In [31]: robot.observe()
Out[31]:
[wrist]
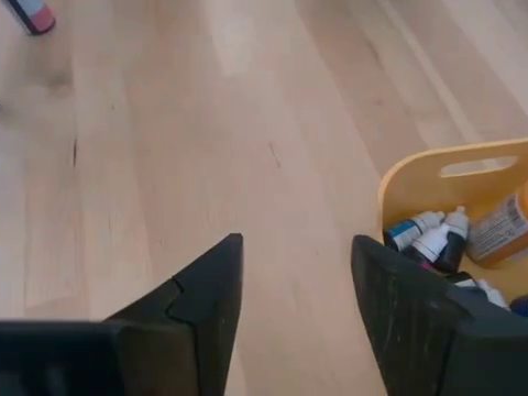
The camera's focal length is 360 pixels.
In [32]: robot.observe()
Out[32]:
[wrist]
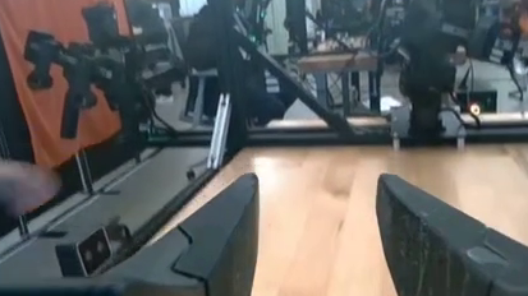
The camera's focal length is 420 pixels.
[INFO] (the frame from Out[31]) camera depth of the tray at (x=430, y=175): 215 mm
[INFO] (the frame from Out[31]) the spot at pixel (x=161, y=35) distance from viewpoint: 363 mm
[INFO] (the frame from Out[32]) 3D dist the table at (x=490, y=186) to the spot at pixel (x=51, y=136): 2610 mm
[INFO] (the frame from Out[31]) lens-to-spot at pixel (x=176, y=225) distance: 275 mm
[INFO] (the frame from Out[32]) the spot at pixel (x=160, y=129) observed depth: 934 mm
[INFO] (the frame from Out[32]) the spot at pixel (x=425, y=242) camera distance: 80 mm
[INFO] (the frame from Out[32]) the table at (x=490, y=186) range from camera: 546 mm
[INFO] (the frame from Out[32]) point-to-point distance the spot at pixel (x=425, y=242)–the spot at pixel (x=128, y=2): 3435 mm
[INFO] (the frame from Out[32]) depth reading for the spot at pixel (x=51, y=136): 2598 mm
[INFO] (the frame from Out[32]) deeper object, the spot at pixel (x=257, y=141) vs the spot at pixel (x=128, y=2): the spot at pixel (x=128, y=2)
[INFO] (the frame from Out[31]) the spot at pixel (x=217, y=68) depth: 340 mm
